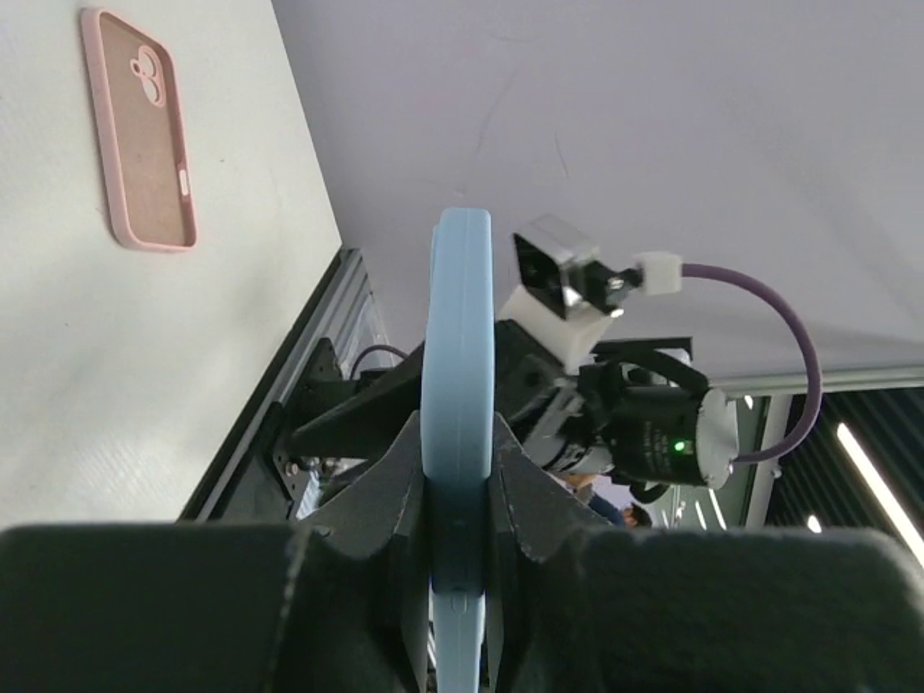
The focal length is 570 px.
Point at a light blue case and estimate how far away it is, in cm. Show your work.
Location: (456, 389)
Edge pixels: (421, 449), (491, 452)
Apparent span = √((491 - 421)² + (452 - 449)²) = 70 px
Physical span ≈ 1.2 cm
Distance = focal length · physical span / apparent span = 570 · 1.2 / 70 = 9.8 cm
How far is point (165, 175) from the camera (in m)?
0.406
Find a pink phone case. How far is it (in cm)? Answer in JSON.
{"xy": [133, 80], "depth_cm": 38.1}
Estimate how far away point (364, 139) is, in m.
0.739
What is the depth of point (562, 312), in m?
0.286
